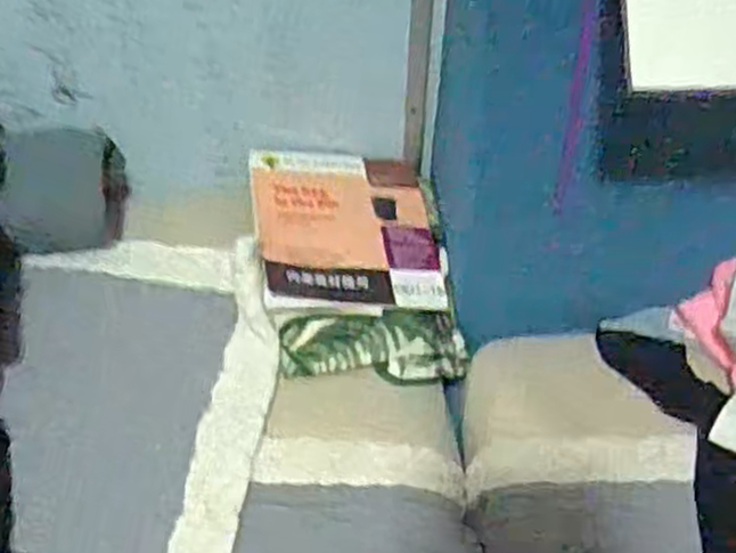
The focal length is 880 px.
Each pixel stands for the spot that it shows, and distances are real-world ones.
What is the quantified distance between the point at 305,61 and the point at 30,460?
43.1 cm

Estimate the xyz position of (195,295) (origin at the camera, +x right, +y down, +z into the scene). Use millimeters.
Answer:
(-151, 17, 764)

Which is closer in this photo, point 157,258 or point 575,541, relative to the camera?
point 575,541

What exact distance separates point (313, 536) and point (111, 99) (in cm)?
44.1

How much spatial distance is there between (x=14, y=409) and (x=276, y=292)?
0.773 ft

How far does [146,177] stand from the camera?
0.858m

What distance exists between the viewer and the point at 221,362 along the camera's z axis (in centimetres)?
72.4

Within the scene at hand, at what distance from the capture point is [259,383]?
2.343 feet

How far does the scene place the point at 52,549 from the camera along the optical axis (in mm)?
615

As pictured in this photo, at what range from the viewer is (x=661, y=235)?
75.2cm

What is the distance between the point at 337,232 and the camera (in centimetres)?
81.7

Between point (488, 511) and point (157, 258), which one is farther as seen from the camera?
point (157, 258)

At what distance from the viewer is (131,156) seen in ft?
2.771

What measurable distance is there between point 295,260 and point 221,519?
242mm

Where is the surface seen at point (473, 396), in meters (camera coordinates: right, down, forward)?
(0.088, 0.100, 0.738)

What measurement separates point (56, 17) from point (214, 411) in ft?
1.194

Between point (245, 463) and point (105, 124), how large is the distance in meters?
0.358

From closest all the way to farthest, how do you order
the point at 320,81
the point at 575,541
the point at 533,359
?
the point at 575,541 < the point at 533,359 < the point at 320,81

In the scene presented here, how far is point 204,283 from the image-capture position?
77.4 centimetres

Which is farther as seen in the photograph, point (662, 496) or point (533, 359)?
point (533, 359)

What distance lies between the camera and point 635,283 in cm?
76.1

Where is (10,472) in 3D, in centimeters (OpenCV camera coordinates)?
(-27.6, 15.1, 66.4)

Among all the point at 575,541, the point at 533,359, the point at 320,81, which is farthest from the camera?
the point at 320,81
